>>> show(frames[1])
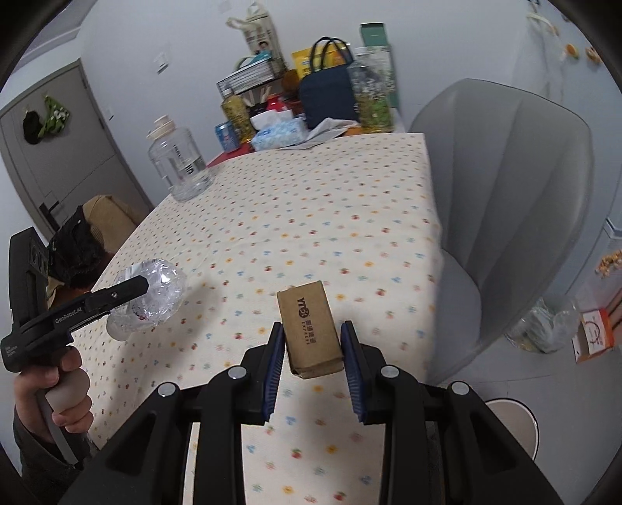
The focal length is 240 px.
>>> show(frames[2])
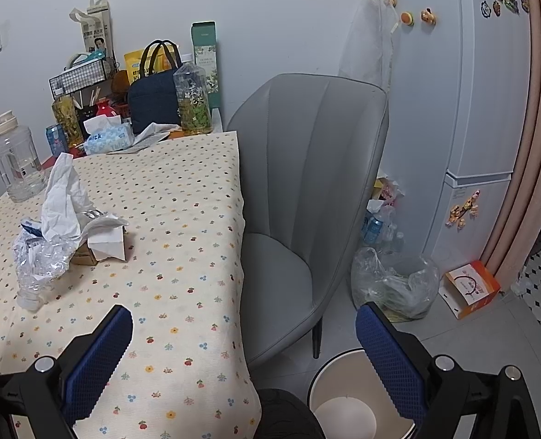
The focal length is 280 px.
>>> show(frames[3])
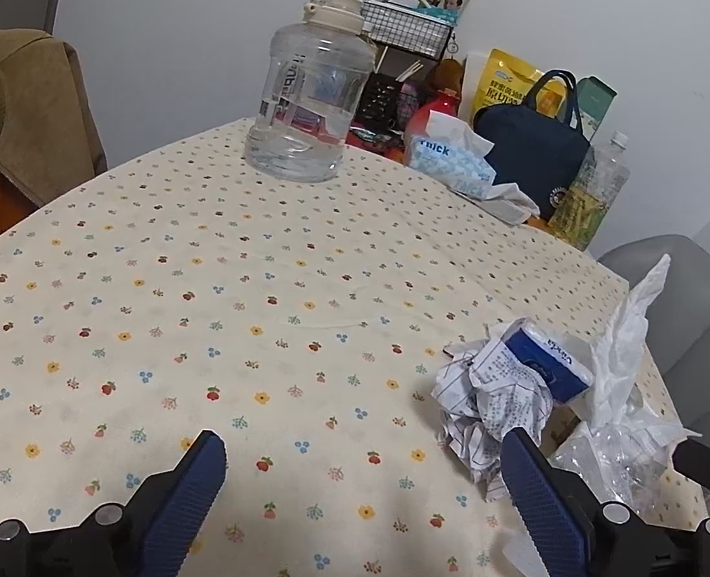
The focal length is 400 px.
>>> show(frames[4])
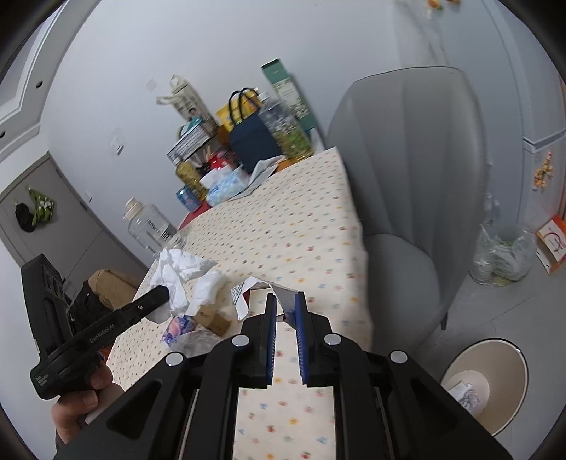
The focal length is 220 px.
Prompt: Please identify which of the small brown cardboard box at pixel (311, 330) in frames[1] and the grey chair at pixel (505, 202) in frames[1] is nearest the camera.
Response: The small brown cardboard box is nearer the lens.

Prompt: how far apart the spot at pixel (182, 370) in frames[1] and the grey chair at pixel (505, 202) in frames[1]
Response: Close to 23.1 in.

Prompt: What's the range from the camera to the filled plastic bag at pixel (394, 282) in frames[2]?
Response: 38.1 in or so.

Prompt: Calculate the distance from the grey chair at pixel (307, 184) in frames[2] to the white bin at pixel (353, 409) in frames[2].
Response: 23.9 in

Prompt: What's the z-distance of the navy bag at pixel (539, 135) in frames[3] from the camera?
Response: About 24.6 in from the camera.

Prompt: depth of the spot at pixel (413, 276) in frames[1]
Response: Maybe 8.4 in.

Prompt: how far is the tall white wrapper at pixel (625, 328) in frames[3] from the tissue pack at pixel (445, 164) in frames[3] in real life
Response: Around 17.2 in, point to point.

